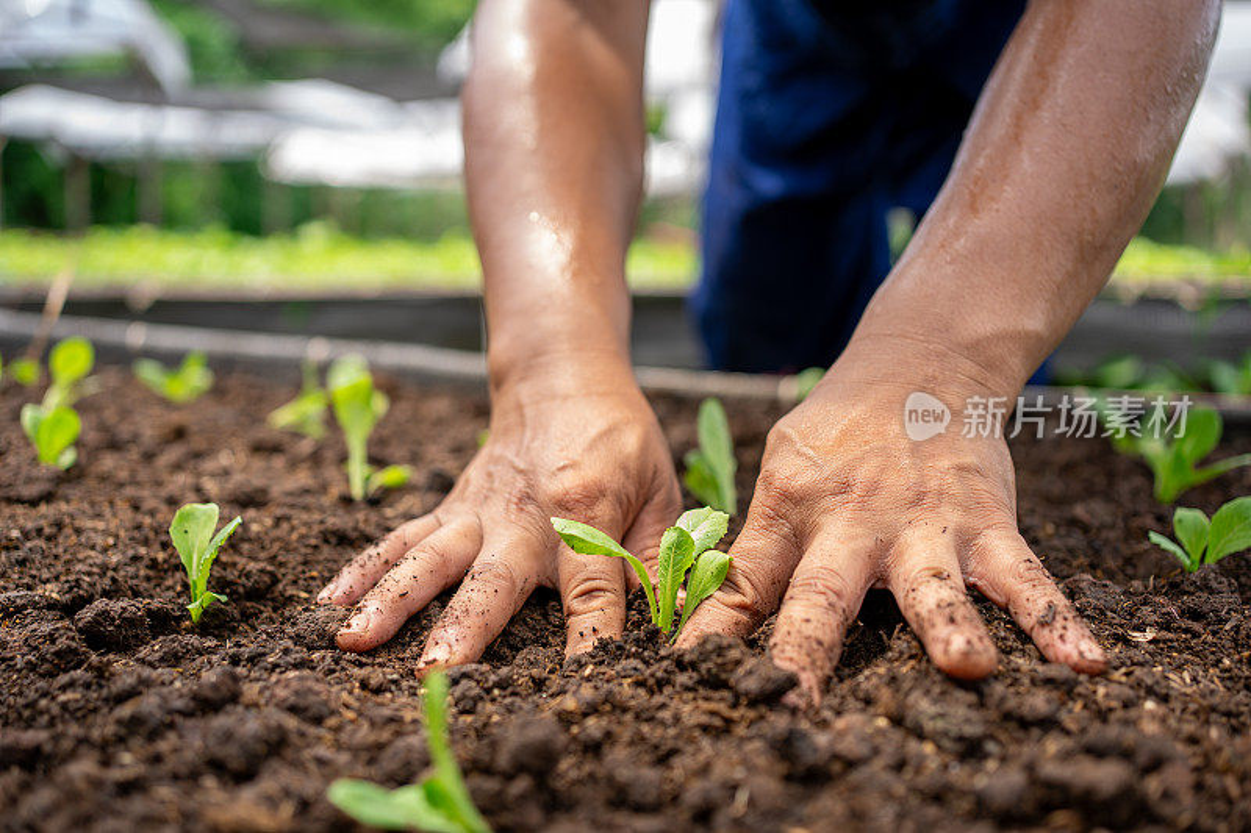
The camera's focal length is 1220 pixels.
I want to know how far the young plant sprout at <671, 561> is from the camera. -> Depth: 430 mm.
